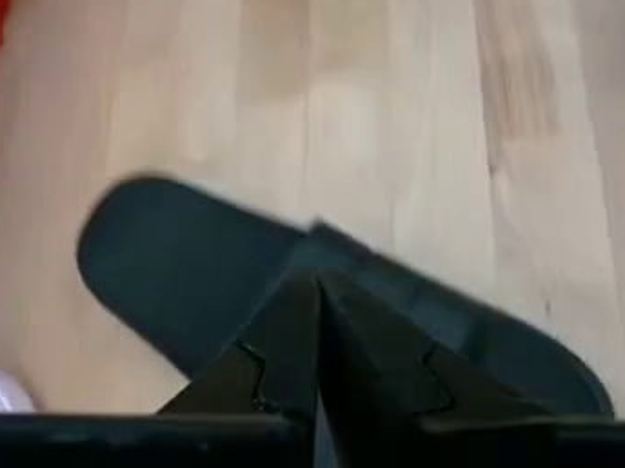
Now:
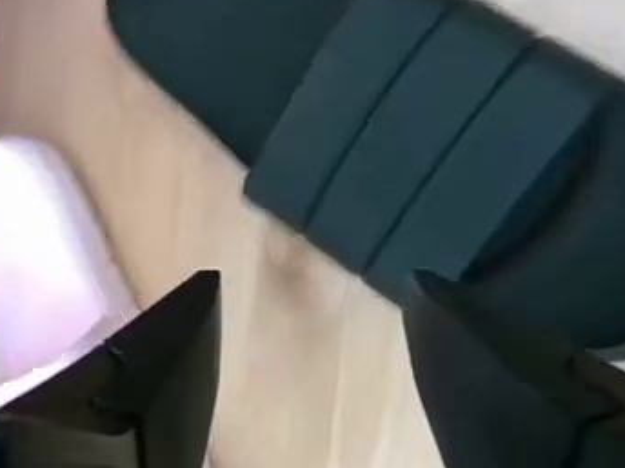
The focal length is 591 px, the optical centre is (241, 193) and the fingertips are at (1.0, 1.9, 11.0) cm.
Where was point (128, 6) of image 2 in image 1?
[97, 255]
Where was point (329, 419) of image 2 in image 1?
out of view
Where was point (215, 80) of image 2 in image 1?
[174, 315]
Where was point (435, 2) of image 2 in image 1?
[351, 257]
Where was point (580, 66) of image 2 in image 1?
[456, 300]
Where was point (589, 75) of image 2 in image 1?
[464, 305]
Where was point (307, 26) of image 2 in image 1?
[252, 269]
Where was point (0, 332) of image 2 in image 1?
out of view
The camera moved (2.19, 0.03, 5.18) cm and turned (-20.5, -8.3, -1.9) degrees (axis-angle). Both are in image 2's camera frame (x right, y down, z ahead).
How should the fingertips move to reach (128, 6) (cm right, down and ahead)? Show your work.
In image 1: (97, 255)
Lens distortion: small
Without the rotation = (97, 255) rotated by (20.5, 8.3, 1.9) degrees = (185, 37)
Disparity in x = 185 - 128 = 57 px
Pixels from centre = 185 - 241 = -56 px
Depth = (focal length × move right - pixels from centre × move ahead) / disparity = (591 × 2.19 - (-56) × 5.18) / 57 = (1294.29 - (-290.08)) / 57 = 1584.37 / 57 = 27.8 cm
Right of the camera = (x - centre x) × depth / focal length = (128 - 241) × 27.8 / 591 = -5.3 cm
Down from the camera = (y - centre y) × depth / focal length = (6 - 193) × 27.8 / 591 = -8.8 cm
From the fingertips = (right, down, depth) - fingertips = (-5.3, -8.8, 27.8) - (1.0, 1.9, 11.0) = (-6.3, -10.7, 16.8) cm
Would closing now pinch that exact spot? no
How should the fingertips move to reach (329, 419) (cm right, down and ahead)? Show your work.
In image 1: out of view, so can't triangulate
Estimated depth ≈ 25.1 cm
Right of the camera = (x - centre x) × depth / focal length = (329 - 241) × 25.1 / 591 = 3.7 cm
Down from the camera = (y - centre y) × depth / focal length = (419 - 193) × 25.1 / 591 = 9.6 cm
From the fingertips = (right, down, depth) - fingertips = (3.7, 9.6, 25.1) - (1.0, 1.9, 11.0) = (2.7, 7.7, 14.1) cm
Would closing now pinch that exact spot? no
